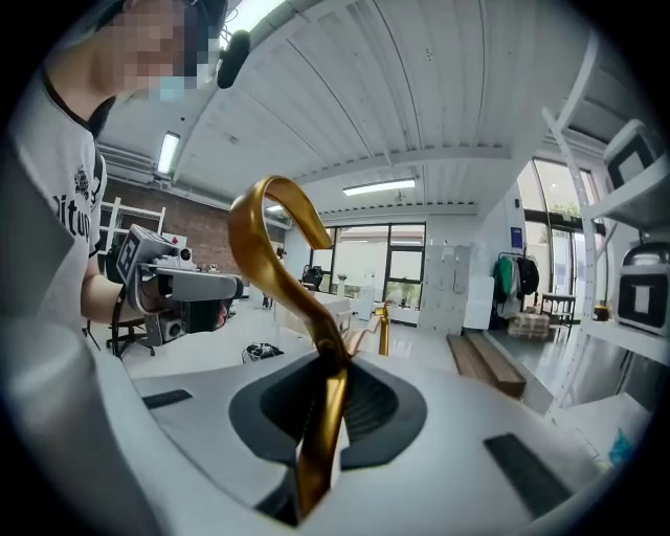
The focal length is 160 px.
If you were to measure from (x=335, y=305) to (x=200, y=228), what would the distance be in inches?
146.45

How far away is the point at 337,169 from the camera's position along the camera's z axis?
2.263 m

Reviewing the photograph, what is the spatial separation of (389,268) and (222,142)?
4095 millimetres

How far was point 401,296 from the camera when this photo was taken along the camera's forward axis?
353.4cm

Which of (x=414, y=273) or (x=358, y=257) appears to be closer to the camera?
(x=414, y=273)

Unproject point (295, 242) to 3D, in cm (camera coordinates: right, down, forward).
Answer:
(-126.3, -80.5, 506.3)

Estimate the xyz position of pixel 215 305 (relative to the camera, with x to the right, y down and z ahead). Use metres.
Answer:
(-0.148, 0.048, 0.167)

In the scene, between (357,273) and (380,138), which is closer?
(380,138)

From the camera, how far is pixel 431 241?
3093 millimetres

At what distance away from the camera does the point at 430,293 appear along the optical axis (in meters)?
2.763

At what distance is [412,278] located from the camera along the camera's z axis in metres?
3.432

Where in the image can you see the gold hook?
[251, 243]

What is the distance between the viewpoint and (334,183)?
2.872 metres

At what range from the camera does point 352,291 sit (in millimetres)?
4161

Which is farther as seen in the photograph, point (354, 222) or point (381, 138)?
point (354, 222)

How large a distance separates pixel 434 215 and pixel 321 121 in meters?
2.948

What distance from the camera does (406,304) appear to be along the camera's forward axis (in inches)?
135.30

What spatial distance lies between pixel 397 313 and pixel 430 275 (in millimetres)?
1084
